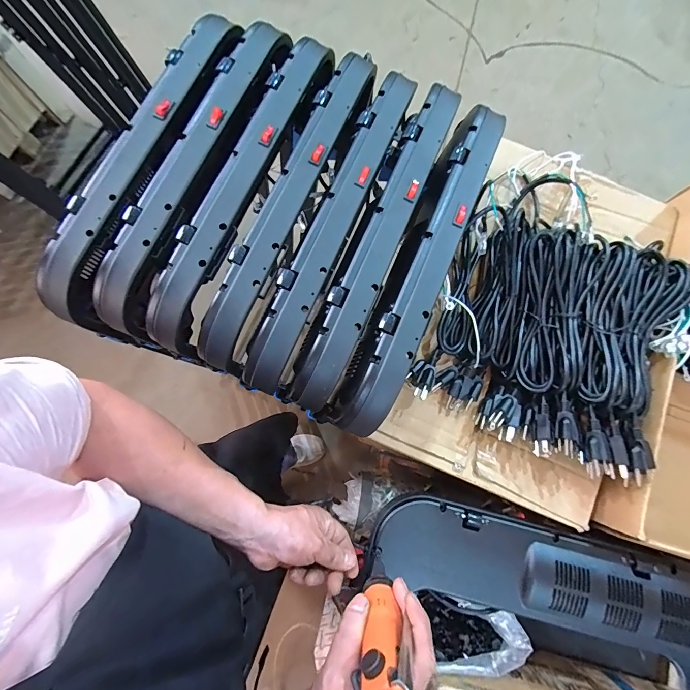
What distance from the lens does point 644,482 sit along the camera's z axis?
1.468 feet

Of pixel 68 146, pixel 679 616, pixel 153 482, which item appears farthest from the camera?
pixel 68 146

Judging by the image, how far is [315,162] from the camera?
1.387 ft

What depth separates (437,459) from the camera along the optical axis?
0.489m

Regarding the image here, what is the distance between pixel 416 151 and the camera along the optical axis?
1.393 feet

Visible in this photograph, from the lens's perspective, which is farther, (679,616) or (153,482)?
(679,616)

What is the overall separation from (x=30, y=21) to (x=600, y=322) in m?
2.048

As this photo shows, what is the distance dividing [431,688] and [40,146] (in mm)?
2325

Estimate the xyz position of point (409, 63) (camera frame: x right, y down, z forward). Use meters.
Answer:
(0.291, -1.265, 1.556)

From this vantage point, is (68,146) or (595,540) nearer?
(595,540)

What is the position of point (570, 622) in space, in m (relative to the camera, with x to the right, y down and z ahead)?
(0.296, 0.363, 0.454)

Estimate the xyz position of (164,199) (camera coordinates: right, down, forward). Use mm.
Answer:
(-213, -172, 408)

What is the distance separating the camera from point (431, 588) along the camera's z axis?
18.52 inches

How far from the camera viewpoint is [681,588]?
0.458 meters

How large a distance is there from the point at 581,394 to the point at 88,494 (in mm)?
551

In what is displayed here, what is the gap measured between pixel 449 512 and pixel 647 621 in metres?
0.278

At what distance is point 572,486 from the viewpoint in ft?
1.588

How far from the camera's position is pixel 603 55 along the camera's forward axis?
165.8 centimetres

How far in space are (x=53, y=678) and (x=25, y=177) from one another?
4.844 feet

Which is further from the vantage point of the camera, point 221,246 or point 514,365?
point 514,365

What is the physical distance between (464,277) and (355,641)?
0.464m

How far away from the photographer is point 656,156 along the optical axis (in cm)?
177.6

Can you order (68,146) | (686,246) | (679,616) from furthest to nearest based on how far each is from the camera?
(68,146), (686,246), (679,616)
